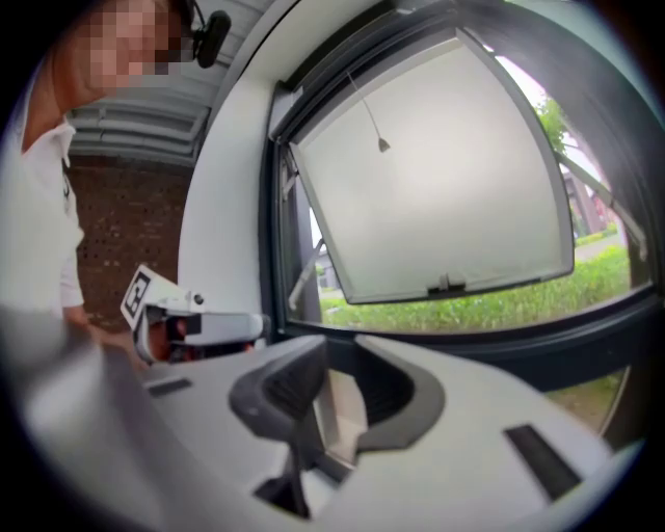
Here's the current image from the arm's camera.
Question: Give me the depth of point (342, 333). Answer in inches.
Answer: 12.2 in.

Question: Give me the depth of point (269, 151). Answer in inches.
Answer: 22.2 in.

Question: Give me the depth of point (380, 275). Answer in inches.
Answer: 23.1 in.

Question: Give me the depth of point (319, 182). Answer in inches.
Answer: 25.0 in.

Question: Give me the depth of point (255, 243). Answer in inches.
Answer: 20.0 in.

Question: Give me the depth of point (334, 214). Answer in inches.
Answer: 25.1 in.

